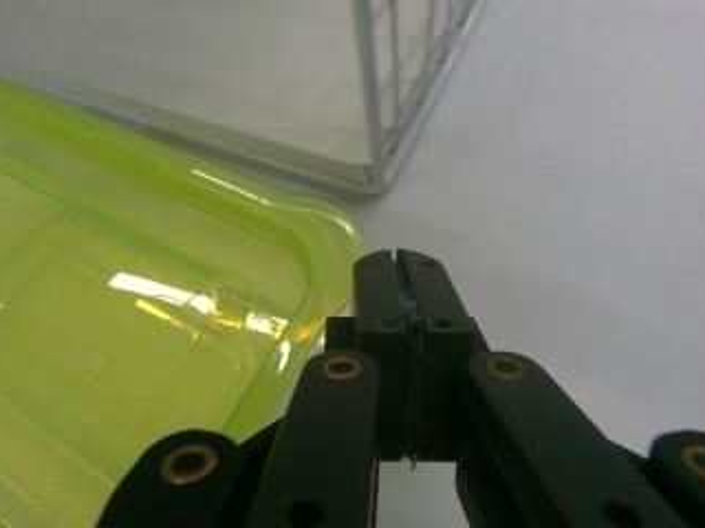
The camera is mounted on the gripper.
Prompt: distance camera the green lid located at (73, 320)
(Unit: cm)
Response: About 16.2 cm.

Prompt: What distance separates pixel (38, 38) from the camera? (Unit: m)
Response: 0.216 m or so.

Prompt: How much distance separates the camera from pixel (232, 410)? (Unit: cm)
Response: Somewhere near 13.1 cm.

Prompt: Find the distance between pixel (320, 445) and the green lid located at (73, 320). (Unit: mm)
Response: I'd say 140 mm.

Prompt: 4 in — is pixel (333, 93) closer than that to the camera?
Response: Nope.

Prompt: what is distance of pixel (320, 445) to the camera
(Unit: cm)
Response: Close to 5.6 cm.

